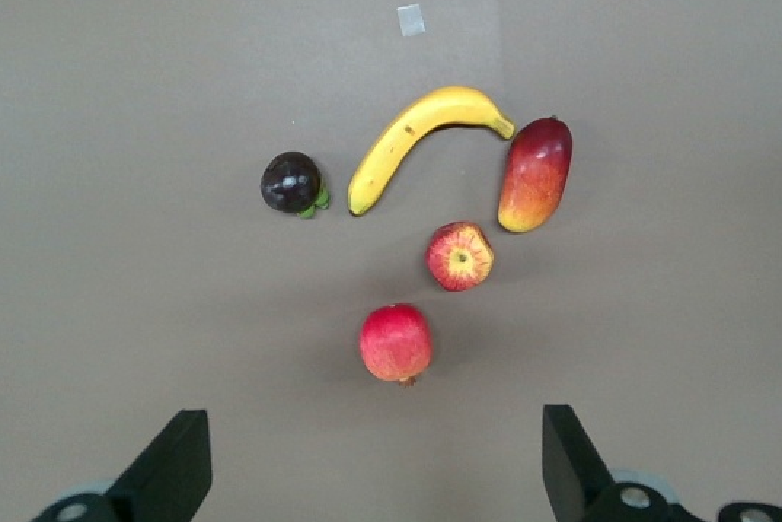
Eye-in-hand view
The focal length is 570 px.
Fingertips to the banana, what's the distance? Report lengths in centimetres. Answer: 43.7 centimetres
